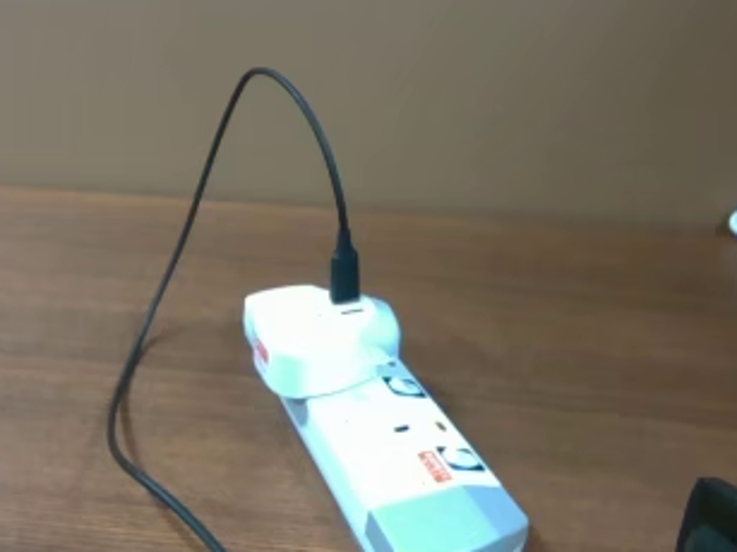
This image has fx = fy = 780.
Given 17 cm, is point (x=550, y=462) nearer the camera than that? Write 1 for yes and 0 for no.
0
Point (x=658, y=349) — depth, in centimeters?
about 48.8 cm
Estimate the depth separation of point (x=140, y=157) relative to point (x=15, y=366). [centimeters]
about 20.4 cm
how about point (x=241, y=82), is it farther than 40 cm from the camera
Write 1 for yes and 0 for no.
1
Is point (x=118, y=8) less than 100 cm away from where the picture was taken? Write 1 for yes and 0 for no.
1
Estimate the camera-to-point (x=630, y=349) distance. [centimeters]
about 48.5 cm
